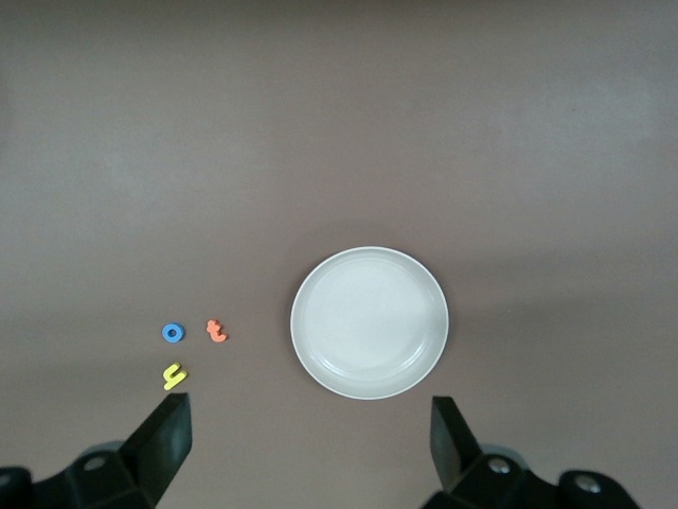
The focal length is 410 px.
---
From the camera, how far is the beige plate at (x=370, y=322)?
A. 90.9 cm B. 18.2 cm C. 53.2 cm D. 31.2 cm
C.
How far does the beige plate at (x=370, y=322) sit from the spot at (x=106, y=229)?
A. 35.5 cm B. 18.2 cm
A.
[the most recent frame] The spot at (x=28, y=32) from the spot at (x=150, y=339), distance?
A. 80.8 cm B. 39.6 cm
B.
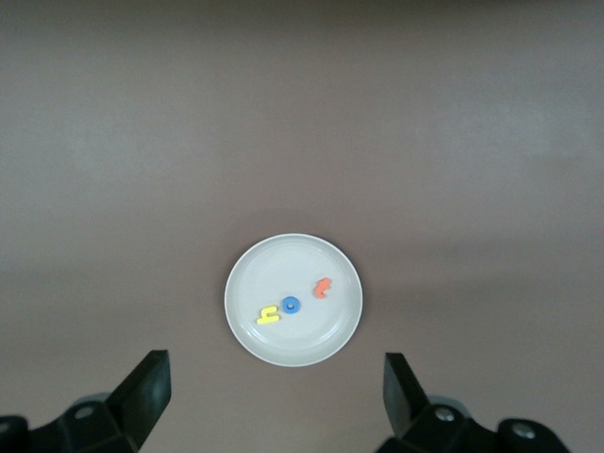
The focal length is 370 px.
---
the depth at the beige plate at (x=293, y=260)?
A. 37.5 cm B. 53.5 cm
B.
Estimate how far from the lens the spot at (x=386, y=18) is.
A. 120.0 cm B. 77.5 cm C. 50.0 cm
C.
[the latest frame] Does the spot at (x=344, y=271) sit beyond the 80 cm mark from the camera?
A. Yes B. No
B.
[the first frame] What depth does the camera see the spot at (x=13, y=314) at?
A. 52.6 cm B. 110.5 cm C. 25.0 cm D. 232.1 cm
A.
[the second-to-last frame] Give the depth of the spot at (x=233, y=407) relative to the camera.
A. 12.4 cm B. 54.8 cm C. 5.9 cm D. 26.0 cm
B.
